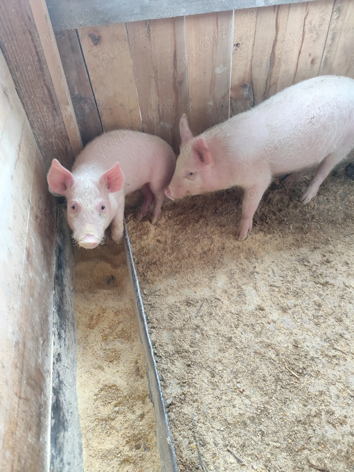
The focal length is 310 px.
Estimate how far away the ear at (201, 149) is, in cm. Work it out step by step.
Opposite edges: (195, 138), (208, 164)
True size ≈ 9.2 cm
Apparent size = √((208 - 195)² + (164 - 138)²) = 29 px
Depth = focal length · true size / apparent size = 310 · 9.2 / 29 = 98.3 cm
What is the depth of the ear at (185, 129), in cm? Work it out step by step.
Opposite edges: (184, 113), (187, 142)
True size ≈ 9.8 cm
Apparent size = √((187 - 184)² + (142 - 113)²) = 29 px
Depth = focal length · true size / apparent size = 310 · 9.8 / 29 = 104.8 cm
